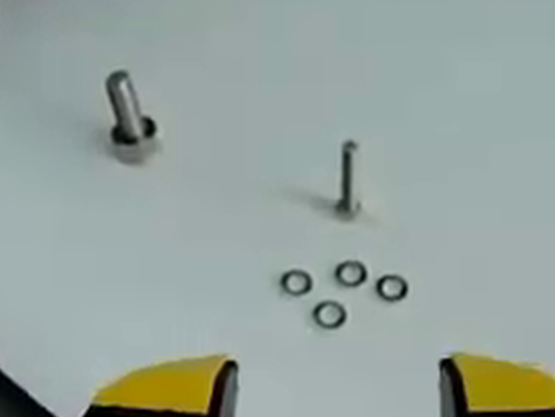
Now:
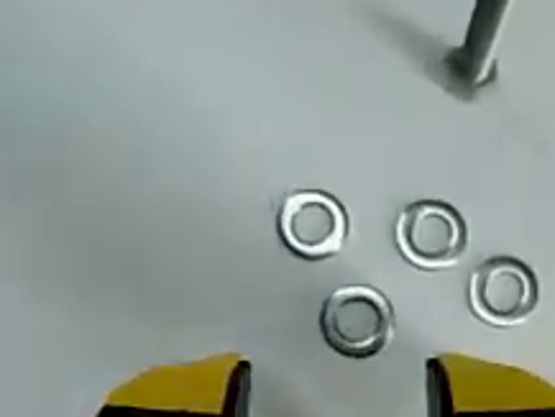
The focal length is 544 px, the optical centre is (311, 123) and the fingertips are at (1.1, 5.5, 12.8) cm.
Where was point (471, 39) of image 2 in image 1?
[346, 194]
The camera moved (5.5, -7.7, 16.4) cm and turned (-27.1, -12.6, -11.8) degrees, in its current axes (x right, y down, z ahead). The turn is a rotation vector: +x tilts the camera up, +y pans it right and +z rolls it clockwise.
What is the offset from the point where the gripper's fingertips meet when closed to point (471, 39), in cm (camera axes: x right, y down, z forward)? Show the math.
Same point in image 1: (346, 194)
Lens distortion: small
Without the rotation = (346, 194) rotated by (27.1, 12.6, 11.8) degrees = (488, -53)
Shift in y = -53 - 39 = -92 px
Pixels from centre = -53 - 123 = -176 px
Depth = (focal length * move down - pixels from centre * move ahead) / shift = (544 * (-7.7) - (-176) * 16.4) / (-92) = (-4188.8 - (-2886.4)) / (-92) = -1302.4 / (-92) = 14.2 cm
Right of the camera: about 4.3 cm
Down from the camera: about -2.3 cm
Offset = (right, down, depth) - fingertips = (4.3, -2.3, 14.2) - (1.1, 5.5, 12.8) = (3.2, -7.8, 1.4) cm
Between the fingers? no
